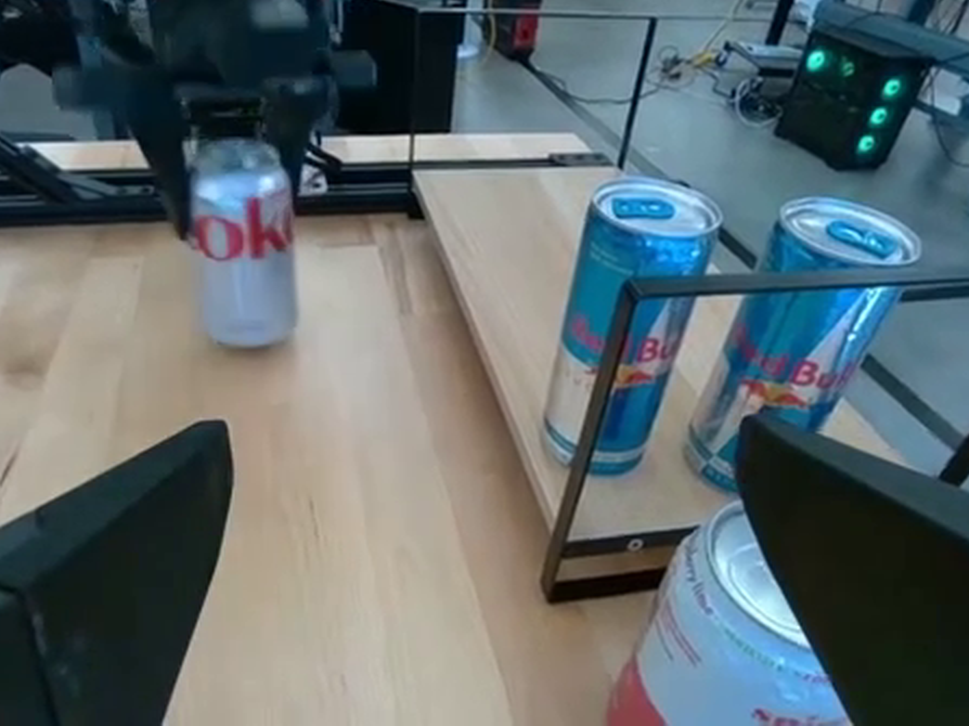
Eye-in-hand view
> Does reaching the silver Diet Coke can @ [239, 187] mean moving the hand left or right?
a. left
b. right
a
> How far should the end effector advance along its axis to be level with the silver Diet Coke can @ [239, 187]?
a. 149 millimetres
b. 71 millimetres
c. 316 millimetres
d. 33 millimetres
c
